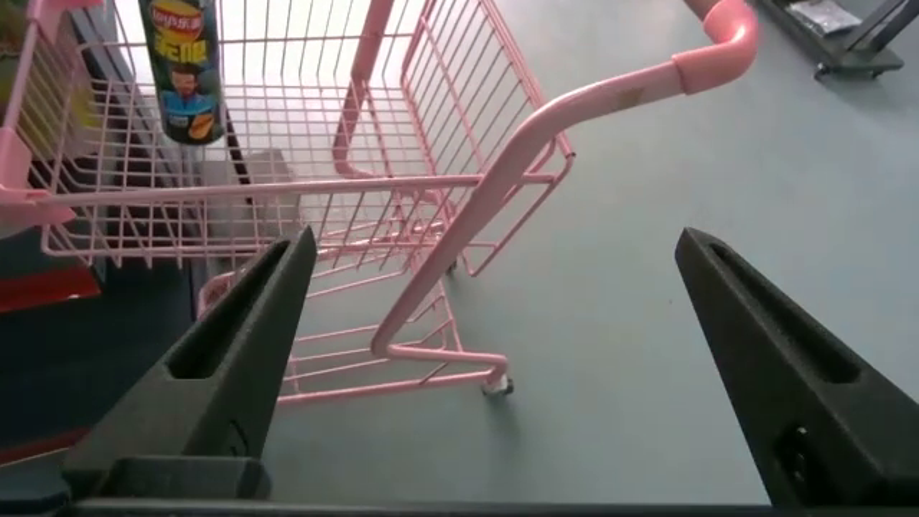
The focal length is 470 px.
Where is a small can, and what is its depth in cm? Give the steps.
Position in the image: (185, 69)
Edges: (155, 74), (217, 68)
Apparent size = √((217 - 155)² + (74 - 68)²) = 62 px
Real size ≈ 6.0 cm
Distance from the camera = focal length × real size / apparent size = 470 × 6.0 / 62 = 45.5 cm
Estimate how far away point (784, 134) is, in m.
1.88
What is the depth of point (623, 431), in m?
1.12
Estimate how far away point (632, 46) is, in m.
2.10
